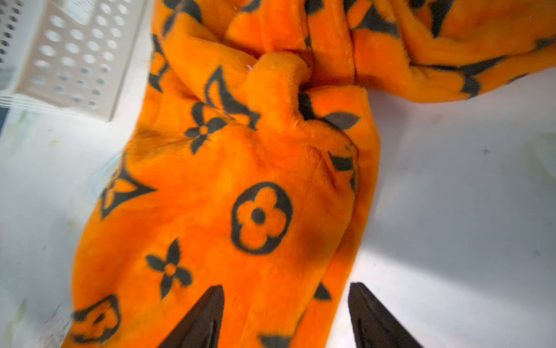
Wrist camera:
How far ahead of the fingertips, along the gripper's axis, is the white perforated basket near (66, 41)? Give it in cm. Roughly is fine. 18 centimeters.
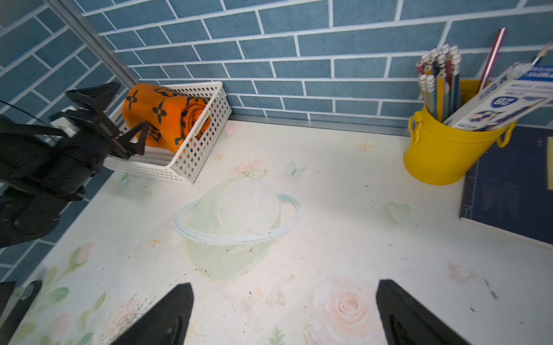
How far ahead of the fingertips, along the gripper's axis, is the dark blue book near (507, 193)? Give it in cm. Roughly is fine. 18 centimeters.
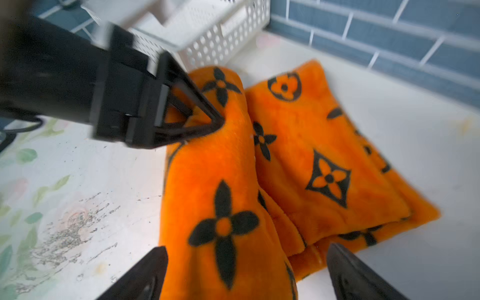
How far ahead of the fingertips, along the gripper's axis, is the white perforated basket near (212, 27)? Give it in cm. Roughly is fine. 25 centimeters.
